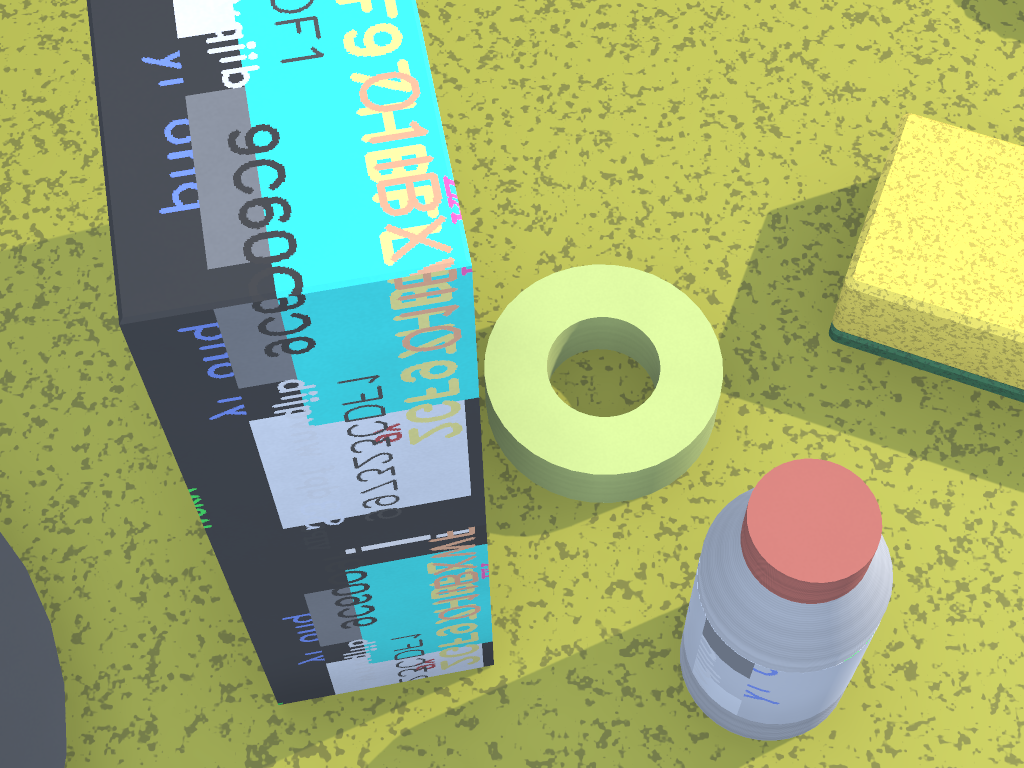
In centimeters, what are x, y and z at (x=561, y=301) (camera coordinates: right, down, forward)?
(1.4, -2.4, 50.2)

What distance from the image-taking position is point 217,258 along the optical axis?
11.42 inches

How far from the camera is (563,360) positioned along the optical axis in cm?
51.4

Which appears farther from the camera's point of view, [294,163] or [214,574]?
[214,574]

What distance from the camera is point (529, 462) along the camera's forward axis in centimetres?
48.7

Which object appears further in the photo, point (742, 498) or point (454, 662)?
point (454, 662)

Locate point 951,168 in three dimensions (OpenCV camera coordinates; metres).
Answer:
(0.127, -0.062, 0.505)

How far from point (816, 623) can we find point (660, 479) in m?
0.100

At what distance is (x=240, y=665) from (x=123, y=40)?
8.32 inches

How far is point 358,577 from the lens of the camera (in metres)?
0.399

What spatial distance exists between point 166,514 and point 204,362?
0.661 ft

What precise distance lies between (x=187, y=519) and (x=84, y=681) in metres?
0.053

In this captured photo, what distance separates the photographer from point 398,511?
371 mm

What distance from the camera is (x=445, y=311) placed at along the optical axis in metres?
0.301

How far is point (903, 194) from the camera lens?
0.501 meters

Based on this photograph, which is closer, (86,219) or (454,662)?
(454,662)

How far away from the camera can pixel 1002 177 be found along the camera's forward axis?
50.4 cm
